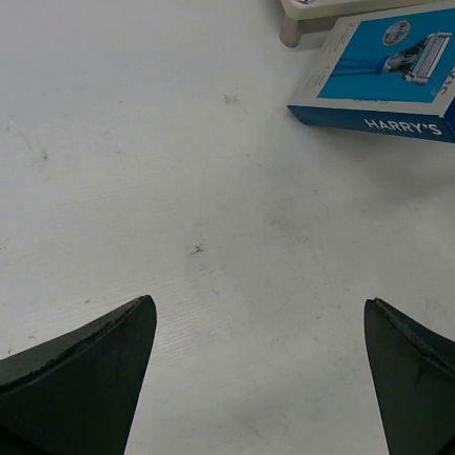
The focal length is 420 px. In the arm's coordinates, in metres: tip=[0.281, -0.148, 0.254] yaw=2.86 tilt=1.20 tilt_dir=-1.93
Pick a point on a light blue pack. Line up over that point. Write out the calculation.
Light blue pack: at (409, 73)
Spot straight below the gripper: (215, 354)
Offset right in the image ~ 0.133 m
Offset up in the image ~ 0.214 m
Image right, in the arm's axes = (cos(yaw), sin(yaw)) = (cos(2.86), sin(2.86)) = (-0.961, 0.278)
Image up, in the arm's axes = (-sin(yaw), cos(yaw)) = (-0.278, -0.961)
Move = offset right * image right + offset up * image up = 0.133 * (-0.961, 0.278) + 0.214 * (-0.278, -0.961) = (-0.187, -0.169) m
Target = tip + move = (0.281, -0.148) + (-0.187, -0.169) = (0.094, -0.317) m
Length of the move = sqrt((-0.187)**2 + (-0.169)**2) = 0.252 m
Lined up to begin with (within 0.02 m)? 0.252 >= 0.02, so no
